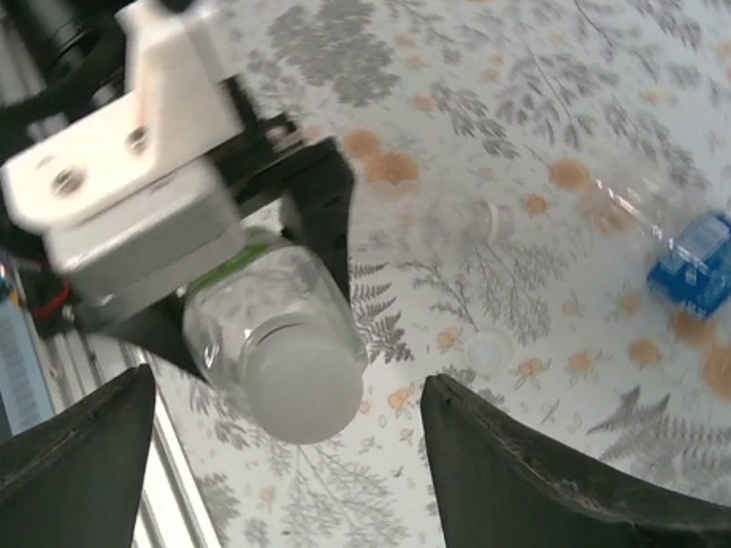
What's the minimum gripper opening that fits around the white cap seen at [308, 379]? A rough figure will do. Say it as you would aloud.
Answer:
Three centimetres.
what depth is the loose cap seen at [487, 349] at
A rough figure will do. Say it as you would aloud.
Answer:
Forty-five centimetres.
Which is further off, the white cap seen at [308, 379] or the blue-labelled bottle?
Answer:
The blue-labelled bottle.
